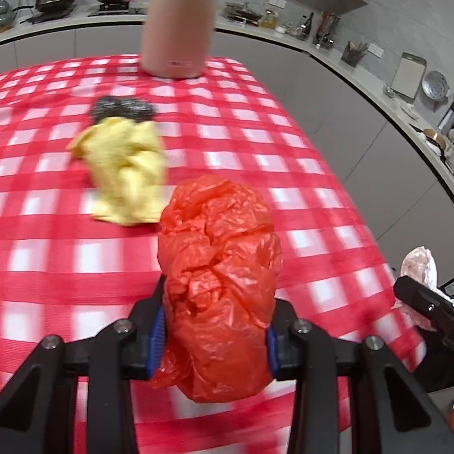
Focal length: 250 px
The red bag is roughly 4.0 centimeters across.
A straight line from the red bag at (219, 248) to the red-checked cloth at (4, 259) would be 18.9 centimeters long.
